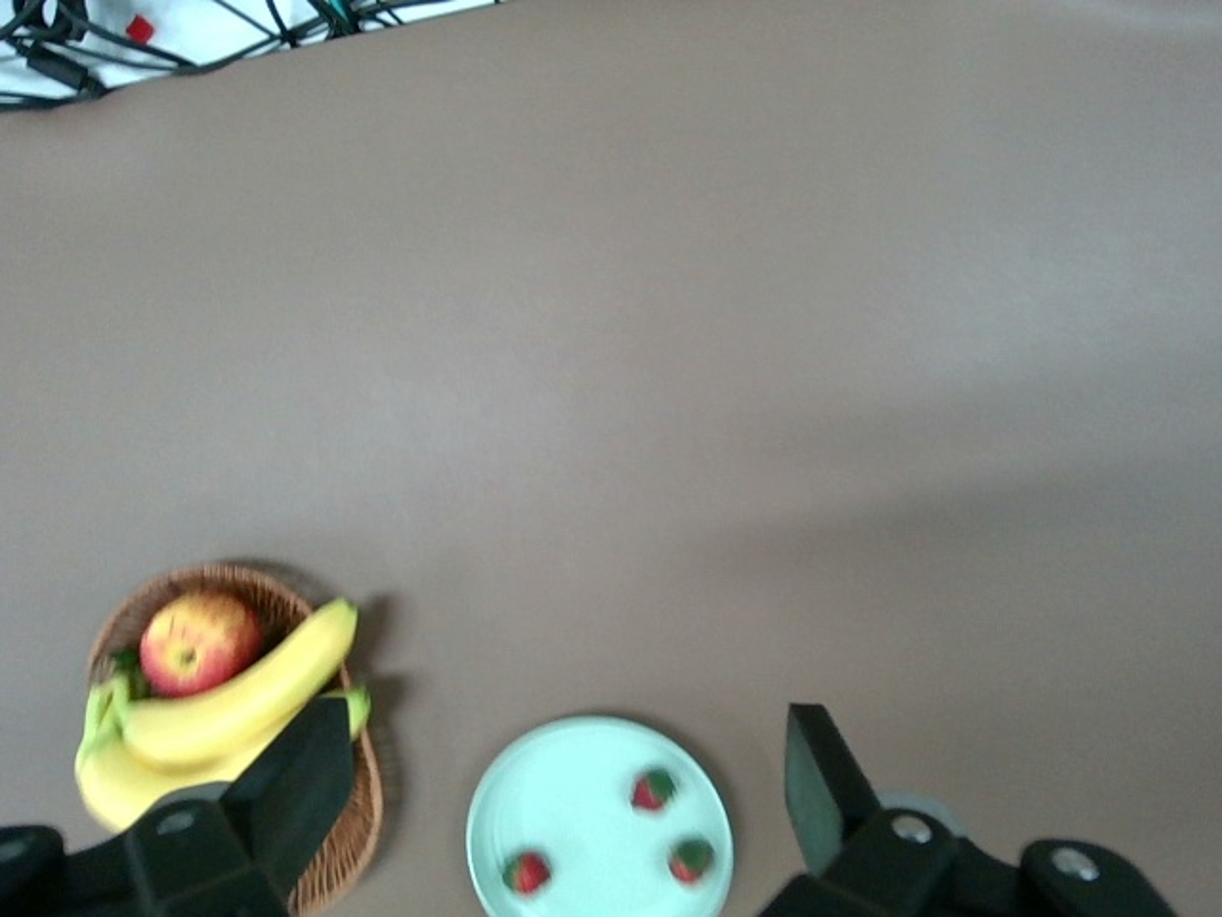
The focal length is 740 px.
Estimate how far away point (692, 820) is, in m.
0.56
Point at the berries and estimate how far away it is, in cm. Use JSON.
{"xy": [653, 788], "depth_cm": 54.8}
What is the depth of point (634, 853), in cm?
57.0
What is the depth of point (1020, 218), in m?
0.53
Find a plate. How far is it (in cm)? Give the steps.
Pixel: (575, 812)
Edges: (468, 816), (726, 816)
Size in pixels = 726 - 468 = 258 px
True size ≈ 19.4 cm
Depth = focal length * true size / size in pixels = 740 * 19.4 / 258 = 55.6 cm
